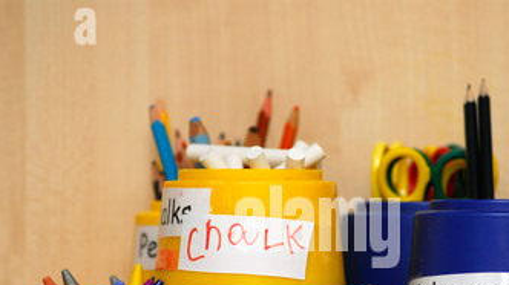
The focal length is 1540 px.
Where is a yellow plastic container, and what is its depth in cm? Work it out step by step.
Location: (238, 218)
Endpoints: (160, 229), (338, 232)
Apparent size = sqrt((338 - 160)^2 + (232 - 229)^2) = 178 px
True size ≈ 10.9 cm
Depth = focal length * true size / apparent size = 1540 * 10.9 / 178 = 94.3 cm
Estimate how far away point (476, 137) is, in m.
0.98
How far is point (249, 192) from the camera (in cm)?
93.8
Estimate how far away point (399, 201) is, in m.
1.03
